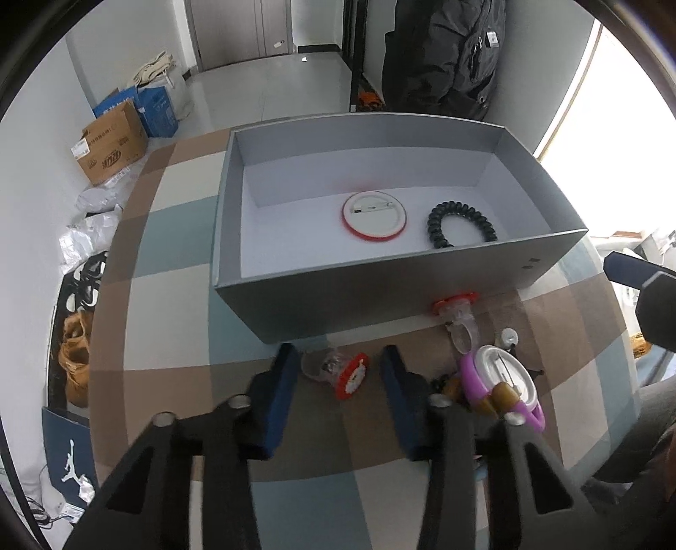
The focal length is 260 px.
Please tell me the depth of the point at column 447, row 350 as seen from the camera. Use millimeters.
approx. 127 millimeters
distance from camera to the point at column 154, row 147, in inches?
approx. 28.1 inches
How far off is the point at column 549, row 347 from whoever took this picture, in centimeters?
approx. 12.5 centimeters
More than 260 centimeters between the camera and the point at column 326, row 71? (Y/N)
N
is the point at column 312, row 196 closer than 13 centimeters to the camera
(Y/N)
N
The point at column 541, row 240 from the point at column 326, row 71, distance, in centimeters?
approx. 183.9 centimeters
